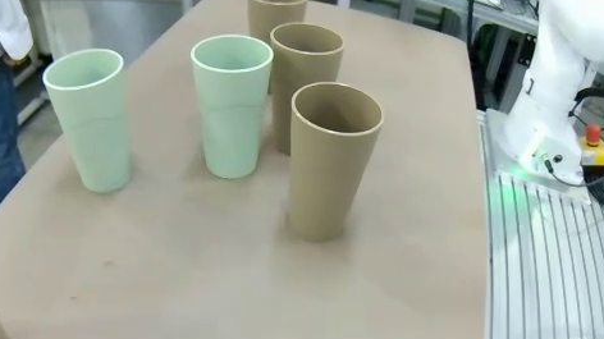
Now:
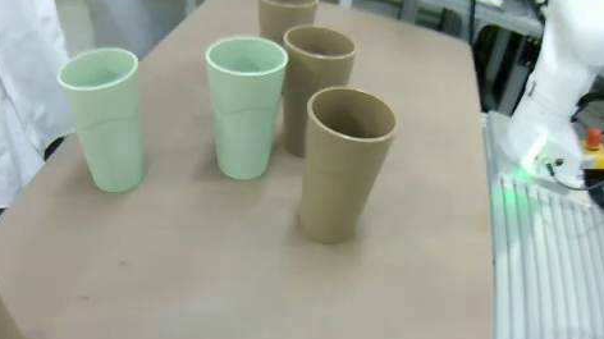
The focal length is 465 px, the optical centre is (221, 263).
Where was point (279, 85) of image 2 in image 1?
[265, 82]
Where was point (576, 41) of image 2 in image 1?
[573, 37]
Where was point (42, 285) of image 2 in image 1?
[30, 285]
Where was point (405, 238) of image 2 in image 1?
[396, 235]
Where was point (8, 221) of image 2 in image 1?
out of view
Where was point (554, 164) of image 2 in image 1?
[553, 160]
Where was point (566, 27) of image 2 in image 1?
[563, 23]
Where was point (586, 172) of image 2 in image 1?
[586, 168]
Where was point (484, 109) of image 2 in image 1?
[480, 106]
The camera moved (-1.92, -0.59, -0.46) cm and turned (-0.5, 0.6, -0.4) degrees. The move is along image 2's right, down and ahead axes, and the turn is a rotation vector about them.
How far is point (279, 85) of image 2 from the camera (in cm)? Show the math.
Match in image 1: (265, 82)
Lens distortion: too large to triangulate
Estimated depth ≈ 47.8 cm
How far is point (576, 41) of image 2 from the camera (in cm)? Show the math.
Match in image 1: (573, 37)
Lens distortion: too large to triangulate
Estimated depth ≈ 57.7 cm
